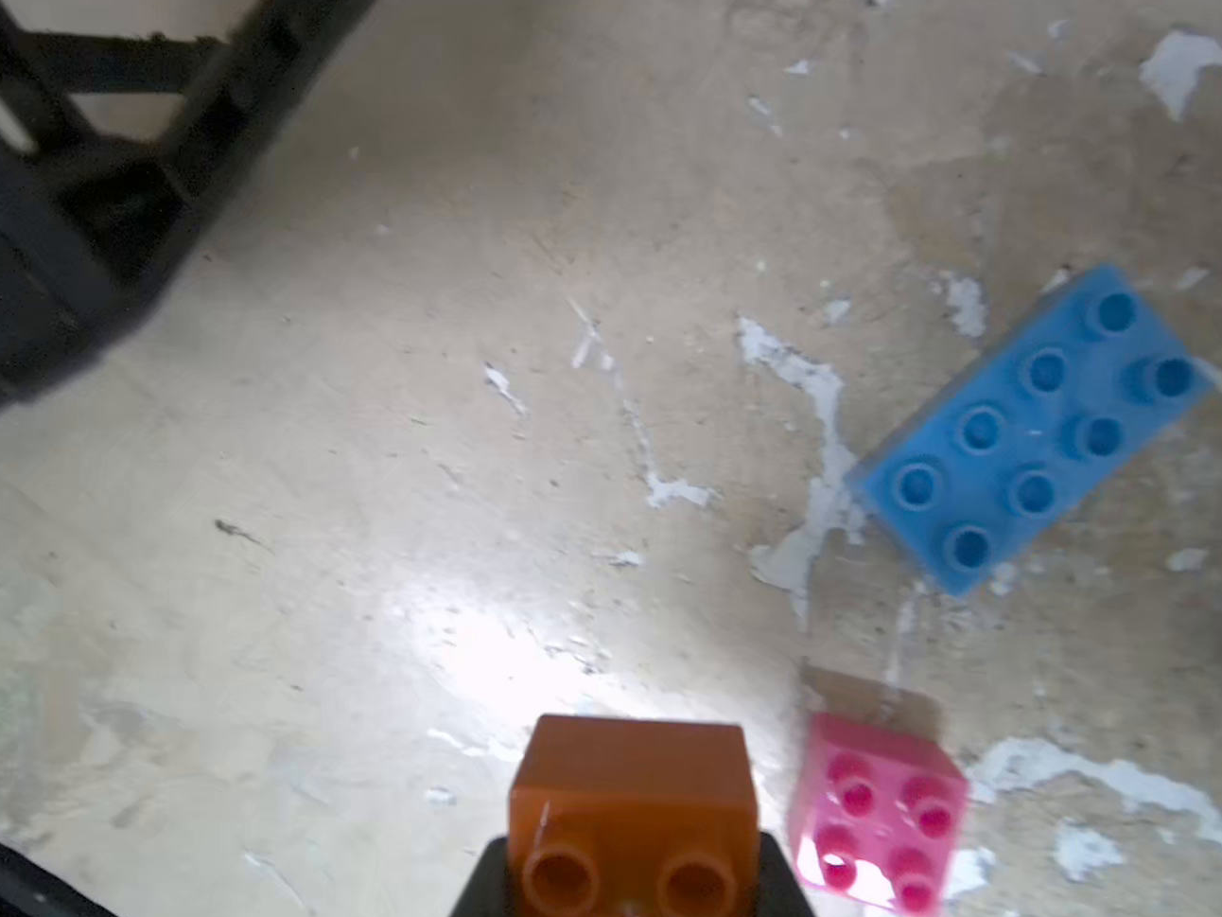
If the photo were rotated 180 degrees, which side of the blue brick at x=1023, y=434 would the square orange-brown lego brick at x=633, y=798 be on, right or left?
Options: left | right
right
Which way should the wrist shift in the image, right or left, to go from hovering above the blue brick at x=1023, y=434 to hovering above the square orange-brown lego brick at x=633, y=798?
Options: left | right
left
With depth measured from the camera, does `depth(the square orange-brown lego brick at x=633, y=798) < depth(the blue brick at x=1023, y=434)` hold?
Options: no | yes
yes
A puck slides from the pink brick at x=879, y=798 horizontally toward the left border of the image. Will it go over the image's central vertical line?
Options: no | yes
yes
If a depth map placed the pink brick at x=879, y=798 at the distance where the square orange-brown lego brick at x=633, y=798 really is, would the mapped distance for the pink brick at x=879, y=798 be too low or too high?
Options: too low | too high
too low
